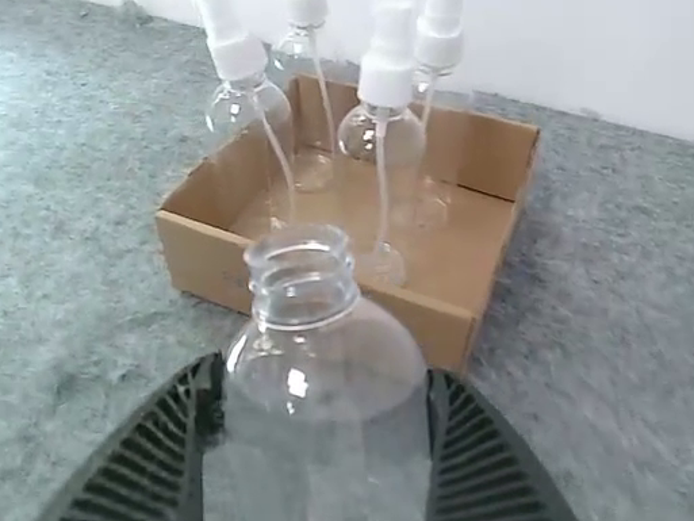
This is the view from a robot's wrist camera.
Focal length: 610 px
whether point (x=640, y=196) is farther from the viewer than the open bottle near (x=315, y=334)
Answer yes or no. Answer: Yes
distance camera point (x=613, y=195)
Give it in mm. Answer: The camera is 367 mm from point (x=613, y=195).
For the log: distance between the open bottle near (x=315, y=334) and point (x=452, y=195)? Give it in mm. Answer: approx 271 mm
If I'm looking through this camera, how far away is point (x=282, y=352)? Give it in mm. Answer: The depth is 120 mm.
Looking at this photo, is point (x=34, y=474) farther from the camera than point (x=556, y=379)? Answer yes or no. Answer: No
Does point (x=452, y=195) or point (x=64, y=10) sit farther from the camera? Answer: Looks like point (x=64, y=10).
